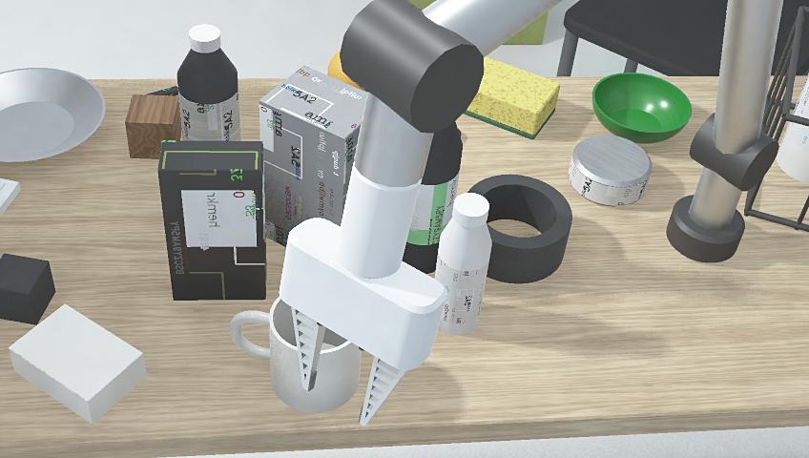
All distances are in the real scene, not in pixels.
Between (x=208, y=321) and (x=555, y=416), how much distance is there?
0.323 metres

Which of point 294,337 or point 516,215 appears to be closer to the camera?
point 294,337

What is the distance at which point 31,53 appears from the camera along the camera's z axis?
2.604m

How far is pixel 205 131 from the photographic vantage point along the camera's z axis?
3.483ft

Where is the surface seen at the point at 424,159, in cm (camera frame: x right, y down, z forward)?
(1.1, -4.1, 61.7)

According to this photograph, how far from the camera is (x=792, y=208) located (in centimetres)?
113.1

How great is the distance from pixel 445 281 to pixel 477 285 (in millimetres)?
29

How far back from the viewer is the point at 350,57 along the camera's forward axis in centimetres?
58.6

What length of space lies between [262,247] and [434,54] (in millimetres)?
419

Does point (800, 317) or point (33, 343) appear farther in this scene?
point (800, 317)

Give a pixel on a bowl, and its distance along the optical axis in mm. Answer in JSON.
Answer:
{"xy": [640, 107], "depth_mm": 1236}

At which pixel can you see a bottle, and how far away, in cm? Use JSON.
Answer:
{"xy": [464, 263], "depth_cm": 90.5}

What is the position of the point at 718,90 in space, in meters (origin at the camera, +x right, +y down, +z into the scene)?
(0.277, -0.123, 0.930)

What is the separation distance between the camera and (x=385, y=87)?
22.50 inches

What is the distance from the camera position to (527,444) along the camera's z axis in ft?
6.112

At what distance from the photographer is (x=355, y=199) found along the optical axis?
631 mm

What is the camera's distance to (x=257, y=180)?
2.890ft

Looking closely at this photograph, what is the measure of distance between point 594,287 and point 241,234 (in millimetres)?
347

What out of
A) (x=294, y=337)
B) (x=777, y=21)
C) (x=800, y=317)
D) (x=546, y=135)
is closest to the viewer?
(x=777, y=21)
